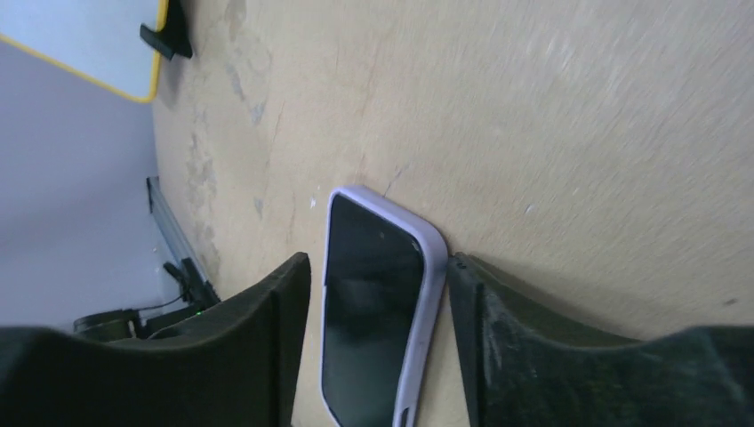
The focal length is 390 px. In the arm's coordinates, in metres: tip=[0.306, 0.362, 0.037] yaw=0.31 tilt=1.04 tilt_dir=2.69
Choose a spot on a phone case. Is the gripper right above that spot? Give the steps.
Phone case: pixel (433, 246)
Going straight down, the gripper lands at: (402, 252)
Error right in the picture: about 0.013 m
Error up in the picture: about 0.005 m
Picture right, in the arm's axes = (cos(yaw), sin(yaw)) = (cos(0.31), sin(0.31)) = (0.952, 0.305)
Picture up, in the arm's axes = (-sin(yaw), cos(yaw)) = (-0.305, 0.952)
Move = error right * picture right + error up * picture up = 0.013 * (0.952, 0.305) + 0.005 * (-0.305, 0.952) = (0.011, 0.009) m
New position = tip + move = (0.306, 0.362) + (0.011, 0.009) = (0.317, 0.371) m
Length of the move = sqrt(0.011^2 + 0.009^2) = 0.014 m
Lined up (within 0.02 m)? 0.014 < 0.02, so yes
